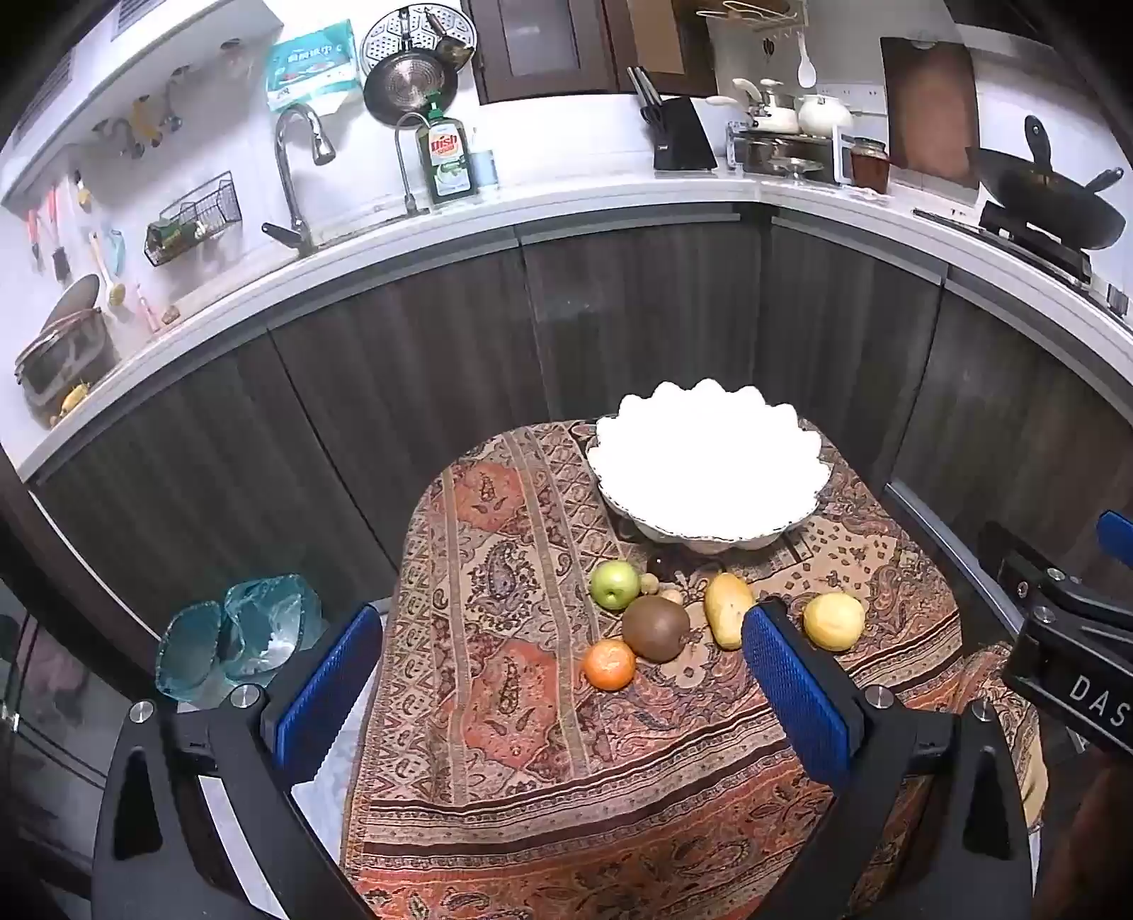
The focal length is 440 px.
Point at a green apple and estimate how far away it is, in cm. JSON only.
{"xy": [615, 582], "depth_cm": 39.9}
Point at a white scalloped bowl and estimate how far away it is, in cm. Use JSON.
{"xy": [714, 470], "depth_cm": 53.8}
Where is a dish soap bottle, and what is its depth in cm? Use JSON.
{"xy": [442, 145], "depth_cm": 74.6}
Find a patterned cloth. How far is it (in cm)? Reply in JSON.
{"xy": [513, 790], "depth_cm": 29.1}
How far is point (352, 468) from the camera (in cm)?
70.4
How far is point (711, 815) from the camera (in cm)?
24.8
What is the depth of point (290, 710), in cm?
6.4
